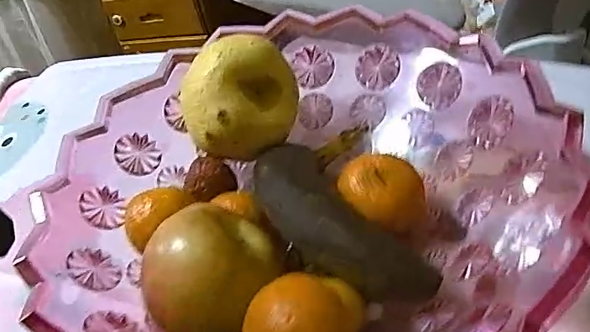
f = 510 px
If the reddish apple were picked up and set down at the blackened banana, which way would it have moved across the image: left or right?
right
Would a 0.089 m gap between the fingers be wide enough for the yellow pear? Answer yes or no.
yes
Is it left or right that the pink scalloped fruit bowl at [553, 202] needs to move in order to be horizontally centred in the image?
left
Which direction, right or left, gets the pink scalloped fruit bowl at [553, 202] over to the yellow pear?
left
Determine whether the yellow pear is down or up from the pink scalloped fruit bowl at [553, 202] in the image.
up
